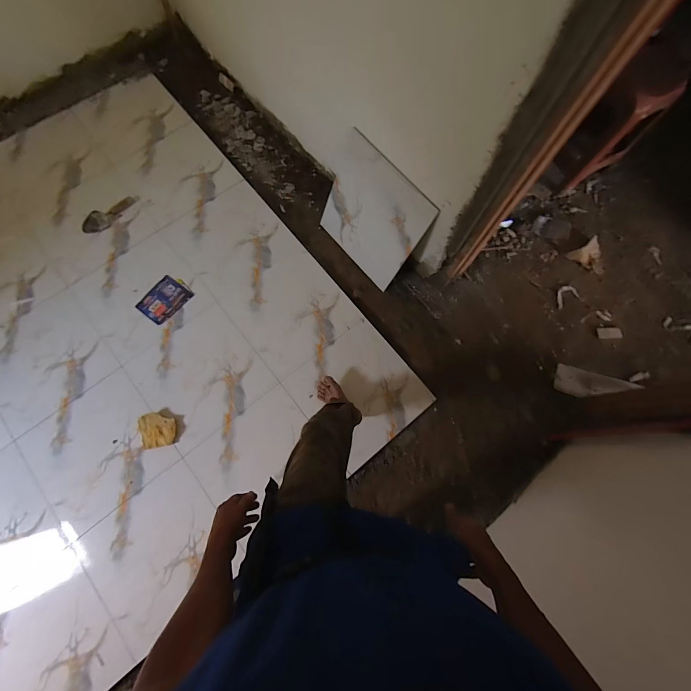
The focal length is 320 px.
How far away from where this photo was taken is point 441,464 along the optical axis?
143.9 cm

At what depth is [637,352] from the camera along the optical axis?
1.543 m

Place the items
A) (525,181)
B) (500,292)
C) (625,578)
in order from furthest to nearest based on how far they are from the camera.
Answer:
(500,292), (625,578), (525,181)

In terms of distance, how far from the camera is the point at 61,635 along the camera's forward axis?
3.743 ft

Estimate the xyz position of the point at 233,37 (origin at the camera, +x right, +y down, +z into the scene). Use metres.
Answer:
(-0.604, -1.654, 1.744)

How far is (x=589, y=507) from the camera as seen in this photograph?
3.747 feet

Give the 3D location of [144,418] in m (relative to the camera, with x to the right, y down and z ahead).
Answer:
(-0.816, 0.299, 1.321)

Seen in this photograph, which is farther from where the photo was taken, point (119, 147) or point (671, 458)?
point (119, 147)

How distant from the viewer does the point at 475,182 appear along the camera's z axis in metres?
1.007

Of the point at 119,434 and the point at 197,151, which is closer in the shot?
the point at 119,434

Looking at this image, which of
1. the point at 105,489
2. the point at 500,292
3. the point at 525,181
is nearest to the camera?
the point at 525,181

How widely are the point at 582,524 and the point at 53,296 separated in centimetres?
241.2

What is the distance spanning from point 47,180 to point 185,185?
69.6 centimetres

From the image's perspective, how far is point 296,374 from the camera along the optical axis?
4.685 ft

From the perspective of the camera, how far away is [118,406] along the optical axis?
138.6cm

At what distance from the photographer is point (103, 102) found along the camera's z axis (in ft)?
6.012

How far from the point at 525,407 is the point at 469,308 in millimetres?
532

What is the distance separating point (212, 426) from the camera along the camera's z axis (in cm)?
135.1

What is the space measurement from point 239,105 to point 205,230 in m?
0.847

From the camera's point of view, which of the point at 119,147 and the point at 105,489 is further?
the point at 119,147

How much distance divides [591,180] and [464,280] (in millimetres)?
894

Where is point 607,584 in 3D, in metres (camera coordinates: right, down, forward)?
(0.859, 0.783, 1.065)

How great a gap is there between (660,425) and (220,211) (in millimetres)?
1967
